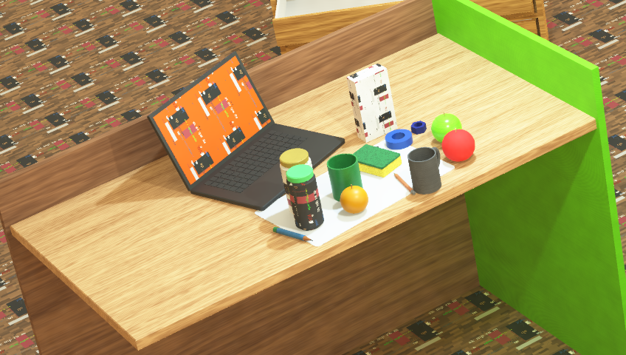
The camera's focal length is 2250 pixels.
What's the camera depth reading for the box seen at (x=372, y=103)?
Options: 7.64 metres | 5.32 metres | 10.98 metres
5.32 metres

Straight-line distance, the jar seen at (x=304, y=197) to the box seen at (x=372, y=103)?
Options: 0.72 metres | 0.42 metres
0.42 metres

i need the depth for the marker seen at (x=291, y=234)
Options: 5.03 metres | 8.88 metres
5.03 metres

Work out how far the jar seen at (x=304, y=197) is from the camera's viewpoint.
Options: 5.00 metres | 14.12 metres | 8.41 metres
5.00 metres

